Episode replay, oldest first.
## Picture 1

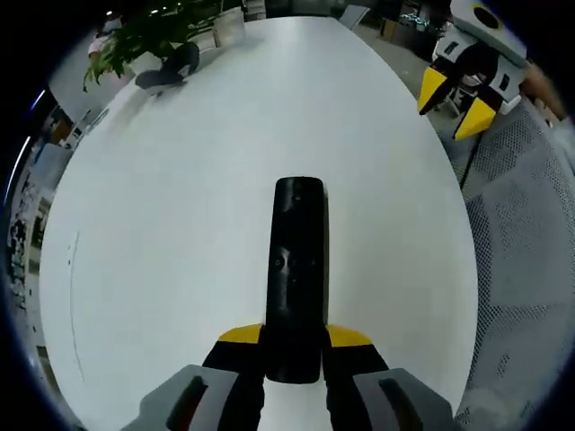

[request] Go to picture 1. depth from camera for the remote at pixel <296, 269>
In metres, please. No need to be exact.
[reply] 0.12
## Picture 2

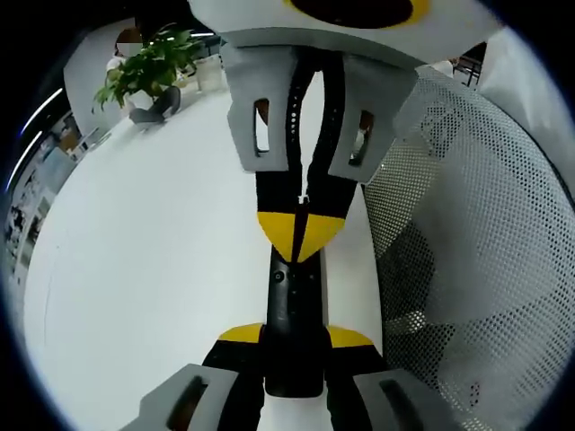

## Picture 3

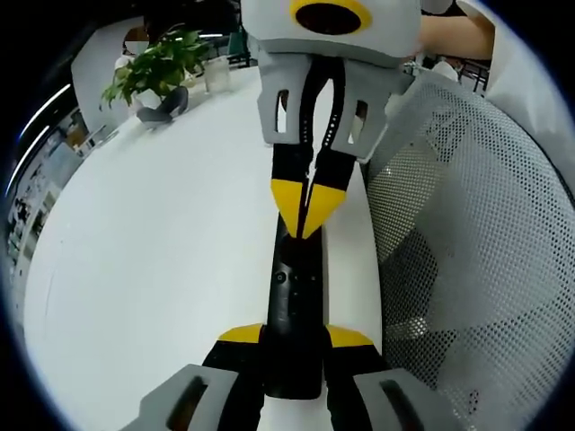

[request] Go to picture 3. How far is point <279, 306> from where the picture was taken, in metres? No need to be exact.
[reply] 0.12
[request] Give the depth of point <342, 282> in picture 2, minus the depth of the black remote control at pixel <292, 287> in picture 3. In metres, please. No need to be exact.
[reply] 0.02
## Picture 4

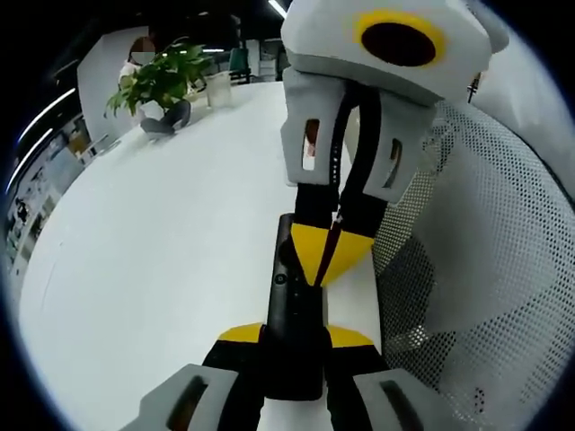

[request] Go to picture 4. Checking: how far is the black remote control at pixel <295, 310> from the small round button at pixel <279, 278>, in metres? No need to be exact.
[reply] 0.03
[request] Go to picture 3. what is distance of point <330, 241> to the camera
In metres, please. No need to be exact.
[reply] 0.17
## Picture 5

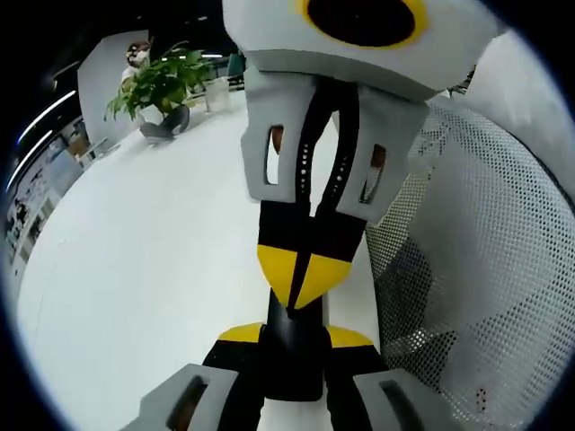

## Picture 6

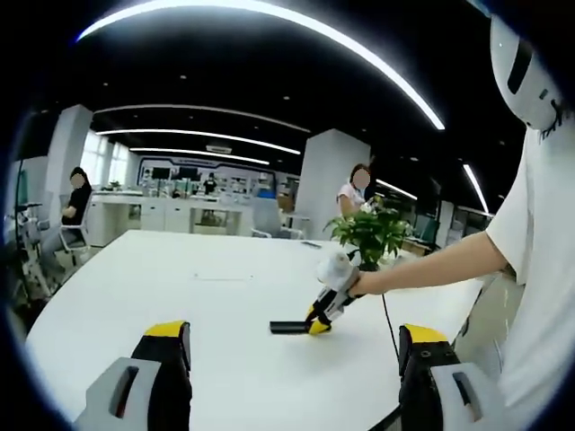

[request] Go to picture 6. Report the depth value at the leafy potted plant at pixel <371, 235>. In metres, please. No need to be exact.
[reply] 0.76
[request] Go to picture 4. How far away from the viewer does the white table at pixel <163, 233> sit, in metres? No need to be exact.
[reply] 0.19
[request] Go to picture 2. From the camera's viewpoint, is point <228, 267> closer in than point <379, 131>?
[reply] No
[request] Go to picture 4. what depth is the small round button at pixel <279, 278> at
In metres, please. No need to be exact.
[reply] 0.15
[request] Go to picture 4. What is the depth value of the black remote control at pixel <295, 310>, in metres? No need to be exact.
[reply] 0.13
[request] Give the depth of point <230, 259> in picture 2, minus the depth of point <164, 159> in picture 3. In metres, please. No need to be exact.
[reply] -0.10
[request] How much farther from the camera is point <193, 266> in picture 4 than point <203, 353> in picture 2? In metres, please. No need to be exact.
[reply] 0.05
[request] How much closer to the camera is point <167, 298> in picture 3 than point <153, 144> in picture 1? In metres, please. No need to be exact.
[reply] 0.06
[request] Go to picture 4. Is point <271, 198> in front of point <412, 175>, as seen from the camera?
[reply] No
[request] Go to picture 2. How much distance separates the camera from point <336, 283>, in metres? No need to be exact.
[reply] 0.15
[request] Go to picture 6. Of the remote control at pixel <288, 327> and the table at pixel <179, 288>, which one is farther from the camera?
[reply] table
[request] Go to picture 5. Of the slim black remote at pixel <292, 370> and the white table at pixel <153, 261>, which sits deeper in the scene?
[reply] white table
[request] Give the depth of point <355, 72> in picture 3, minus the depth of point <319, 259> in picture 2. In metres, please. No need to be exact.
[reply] -0.08
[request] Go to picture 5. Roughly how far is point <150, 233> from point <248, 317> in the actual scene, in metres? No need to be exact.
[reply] 0.17
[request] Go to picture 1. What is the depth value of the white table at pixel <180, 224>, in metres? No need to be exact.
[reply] 0.16
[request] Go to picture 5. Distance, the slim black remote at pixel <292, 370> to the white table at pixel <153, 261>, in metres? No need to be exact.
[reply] 0.18
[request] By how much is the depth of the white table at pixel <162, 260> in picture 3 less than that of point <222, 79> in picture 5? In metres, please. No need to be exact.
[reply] 0.28
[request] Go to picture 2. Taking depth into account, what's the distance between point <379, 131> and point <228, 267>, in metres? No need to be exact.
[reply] 0.15
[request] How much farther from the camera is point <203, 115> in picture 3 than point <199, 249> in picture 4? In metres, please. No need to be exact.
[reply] 0.18
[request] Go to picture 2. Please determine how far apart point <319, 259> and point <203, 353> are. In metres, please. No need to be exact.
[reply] 0.13
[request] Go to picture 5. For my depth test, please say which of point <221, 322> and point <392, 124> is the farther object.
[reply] point <221, 322>
